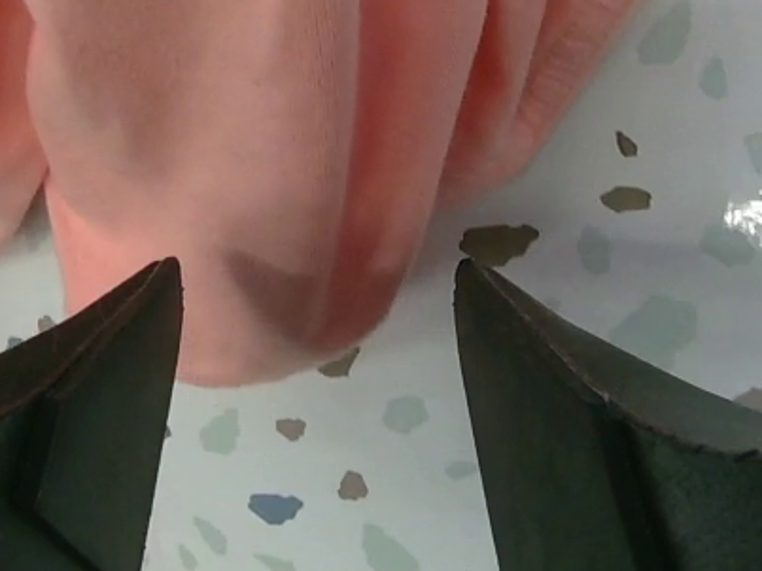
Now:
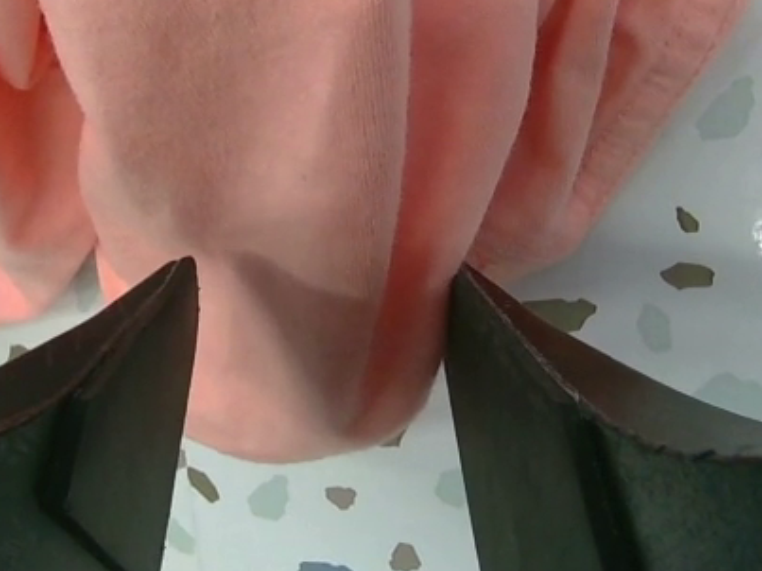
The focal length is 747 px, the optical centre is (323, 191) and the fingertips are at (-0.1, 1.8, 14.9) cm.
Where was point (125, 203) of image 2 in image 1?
[75, 118]
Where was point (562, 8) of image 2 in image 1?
out of view
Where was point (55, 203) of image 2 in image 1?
[4, 128]
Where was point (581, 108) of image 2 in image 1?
[526, 28]
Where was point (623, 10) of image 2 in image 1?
out of view
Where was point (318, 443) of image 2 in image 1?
[270, 375]
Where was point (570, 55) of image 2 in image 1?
out of view
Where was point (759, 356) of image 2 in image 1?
[692, 278]
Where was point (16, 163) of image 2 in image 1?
out of view
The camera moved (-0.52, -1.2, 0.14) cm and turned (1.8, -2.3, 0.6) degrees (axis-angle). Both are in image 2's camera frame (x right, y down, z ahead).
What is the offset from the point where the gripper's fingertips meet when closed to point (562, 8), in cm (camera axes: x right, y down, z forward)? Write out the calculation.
Same point in image 1: out of view, so can't triangulate
Depth by eye: about 13.7 cm
Right of the camera = (x - centre x) * depth / focal length = (562 - 323) * 13.7 / 747 = 4.4 cm
Down from the camera = (y - centre y) * depth / focal length = (8 - 191) * 13.7 / 747 = -3.4 cm
From the fingertips = (right, down, depth) - fingertips = (4.4, -3.4, 13.7) - (-0.1, 1.8, 14.9) = (4.5, -5.2, -1.2) cm
If I closed now, would that point be between the fingertips? no
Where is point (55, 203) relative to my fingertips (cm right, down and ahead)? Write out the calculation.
Same point in image 1: (4, 128)
Lens distortion: small
Without the rotation = (4, 128) rotated by (-1.8, 2.3, -0.6) degrees = (39, 156)
Disparity in y = 156 - 203 = -47 px
Pixels from centre = 156 - 191 = -35 px
Depth = (focal length * move down - pixels from centre * move ahead) / disparity = (747 * (-1.2) - (-35) * 0.14) / (-47) = (-896.4 - (-4.9)) / (-47) = -891.5 / (-47) = 19.0 cm
Right of the camera = (x - centre x) * depth / focal length = (55 - 323) * 19.0 / 747 = -6.8 cm
Down from the camera = (y - centre y) * depth / focal length = (203 - 191) * 19.0 / 747 = 0.3 cm
From the fingertips = (right, down, depth) - fingertips = (-6.8, 0.3, 19.0) - (-0.1, 1.8, 14.9) = (-6.7, -1.5, 4.1) cm
If I closed now, would that point be between the fingertips? no
